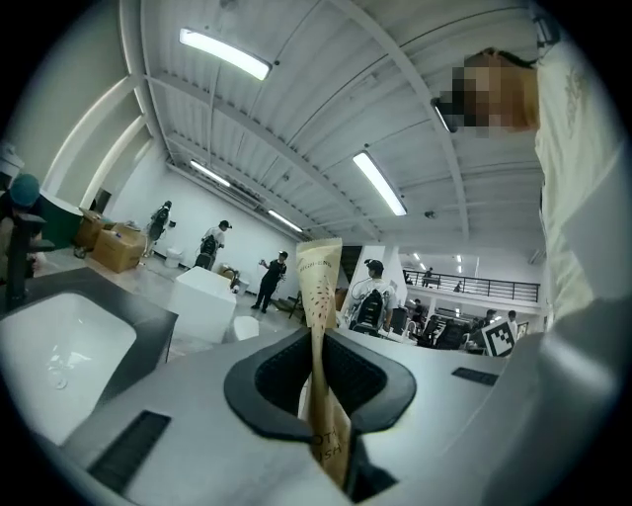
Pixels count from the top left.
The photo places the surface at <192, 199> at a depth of 12.7 ft.
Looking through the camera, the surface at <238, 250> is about 15.8 ft away.
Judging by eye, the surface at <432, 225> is 8.4 ft from the camera.
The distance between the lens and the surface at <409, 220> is 9.1 ft.
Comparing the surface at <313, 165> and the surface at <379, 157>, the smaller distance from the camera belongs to the surface at <379, 157>.
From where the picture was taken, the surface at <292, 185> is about 10.6 ft away.
